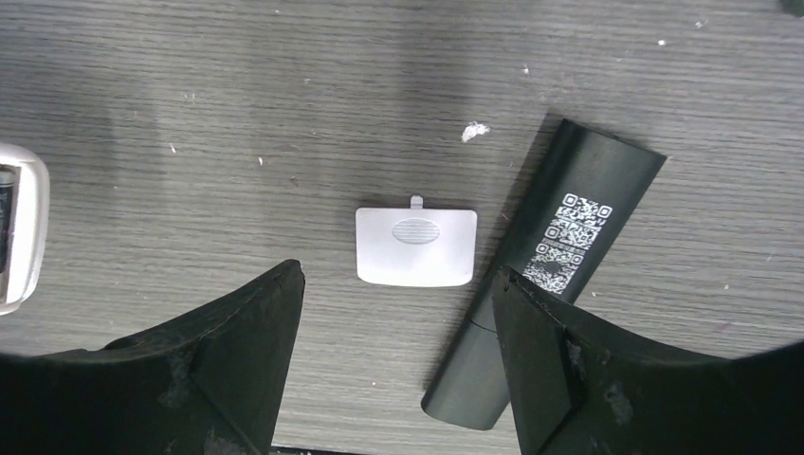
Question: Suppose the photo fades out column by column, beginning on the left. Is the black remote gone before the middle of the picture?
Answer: No

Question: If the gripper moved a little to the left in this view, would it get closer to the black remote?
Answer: No

